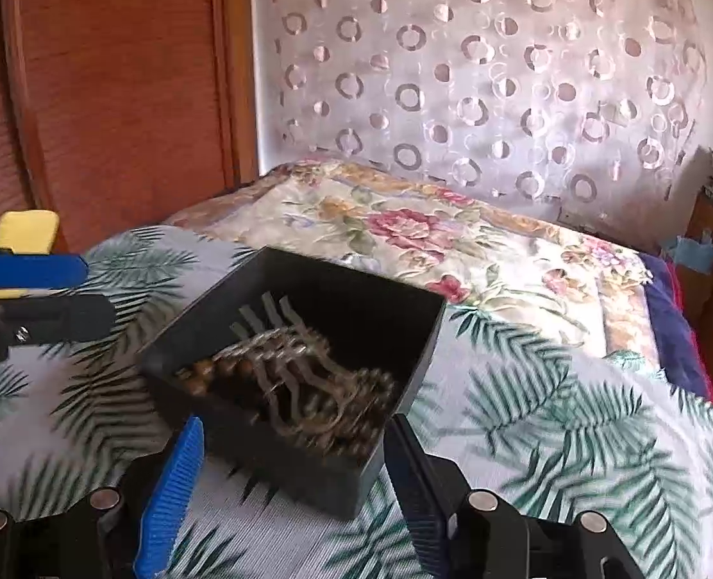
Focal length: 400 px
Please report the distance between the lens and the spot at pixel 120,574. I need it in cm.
I'd estimate 4.9 centimetres.
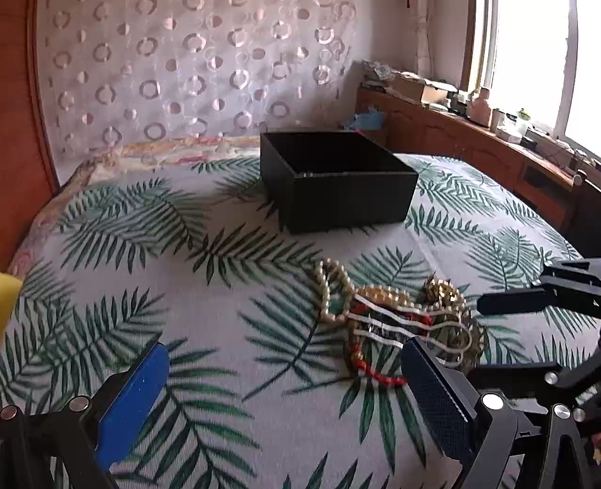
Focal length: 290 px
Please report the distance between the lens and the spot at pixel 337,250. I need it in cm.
I'd estimate 24.1 centimetres.
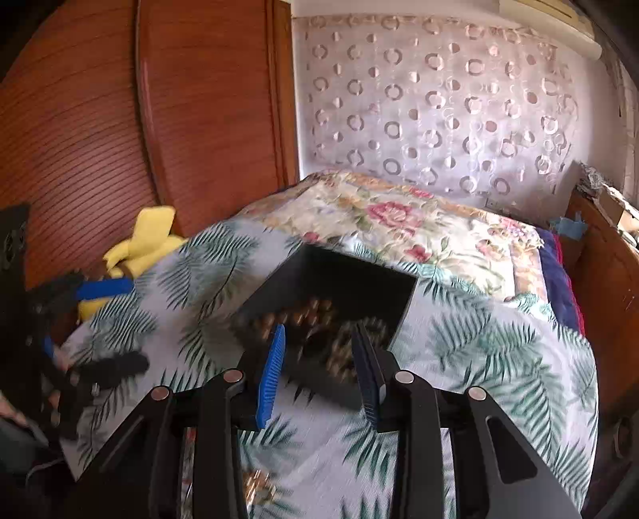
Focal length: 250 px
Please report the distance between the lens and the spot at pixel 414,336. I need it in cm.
I'd estimate 23.1 centimetres.
